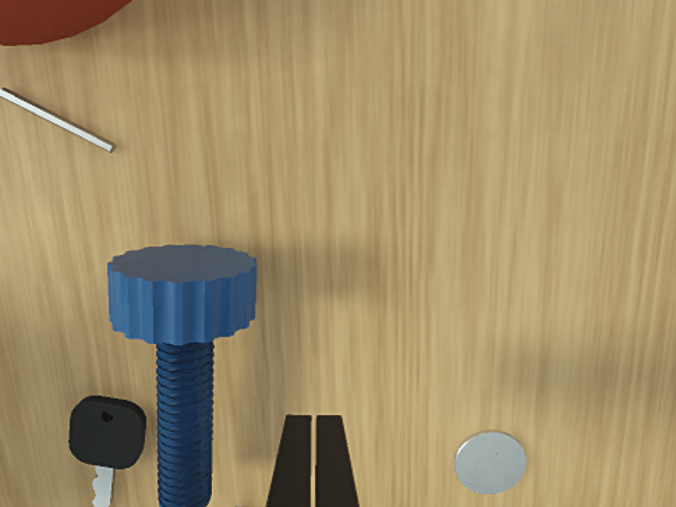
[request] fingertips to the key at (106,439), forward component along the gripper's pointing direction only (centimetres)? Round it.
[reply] approx. 5 centimetres
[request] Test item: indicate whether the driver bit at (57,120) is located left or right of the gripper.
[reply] left
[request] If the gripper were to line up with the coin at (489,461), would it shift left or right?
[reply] right
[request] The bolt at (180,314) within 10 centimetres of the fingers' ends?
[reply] yep
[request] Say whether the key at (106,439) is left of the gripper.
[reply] yep
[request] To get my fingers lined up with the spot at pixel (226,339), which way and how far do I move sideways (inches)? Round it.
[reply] 1 inch left
